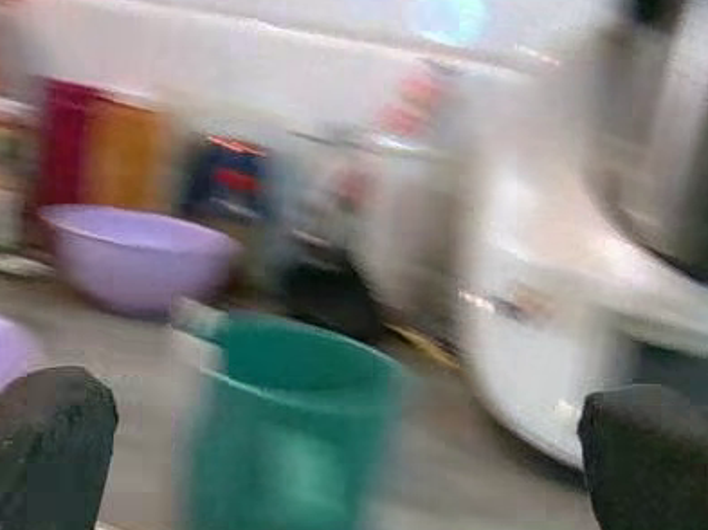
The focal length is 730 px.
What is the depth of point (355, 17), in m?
0.670
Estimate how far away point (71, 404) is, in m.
0.085
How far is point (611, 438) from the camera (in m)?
0.093
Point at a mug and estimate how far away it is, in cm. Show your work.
Location: (287, 460)
Opposite edges: (187, 467), (380, 477)
Apparent span = sqrt((380 - 187)^2 + (477 - 467)^2) = 193 px
True span ≈ 6.6 cm
Distance = focal length * true span / apparent span = 730 * 6.6 / 193 = 25.0 cm
